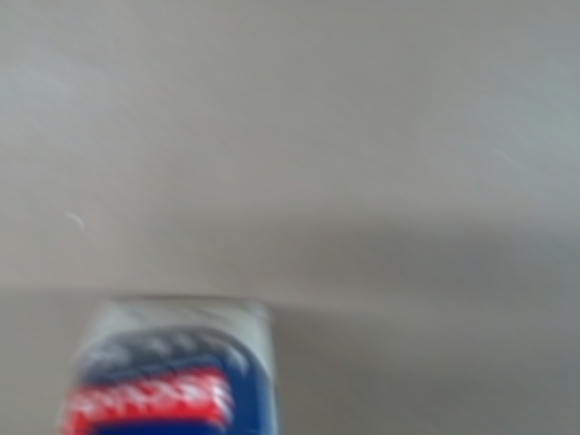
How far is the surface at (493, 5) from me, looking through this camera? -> Around 31.9 cm.
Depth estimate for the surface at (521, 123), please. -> Around 32.5 cm.
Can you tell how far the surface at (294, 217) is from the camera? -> Around 31.6 cm.
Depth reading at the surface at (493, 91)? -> Around 32.2 cm.
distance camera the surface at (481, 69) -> Around 32.1 cm.
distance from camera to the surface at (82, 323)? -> Around 30.7 cm.
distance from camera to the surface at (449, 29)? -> Around 31.7 cm.
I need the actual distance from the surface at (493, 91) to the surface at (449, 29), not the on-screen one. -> Around 3.4 cm.
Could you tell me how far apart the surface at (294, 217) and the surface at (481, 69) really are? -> Around 10.7 cm.
